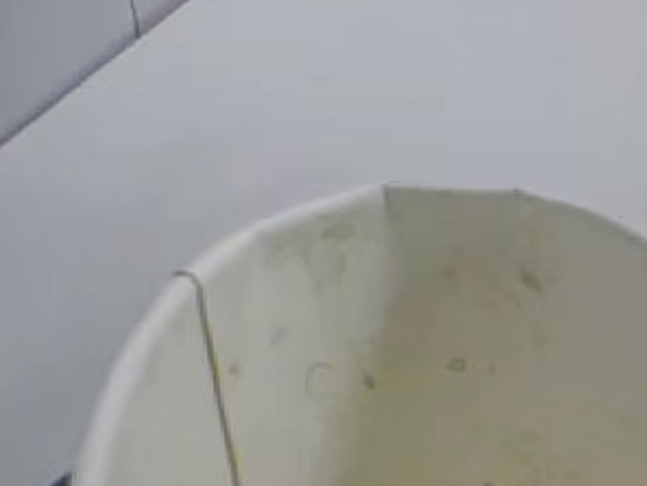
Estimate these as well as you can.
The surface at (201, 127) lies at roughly 44.1 cm from the camera.
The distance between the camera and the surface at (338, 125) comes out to 43.6 cm.
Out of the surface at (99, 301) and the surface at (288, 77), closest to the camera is the surface at (99, 301).
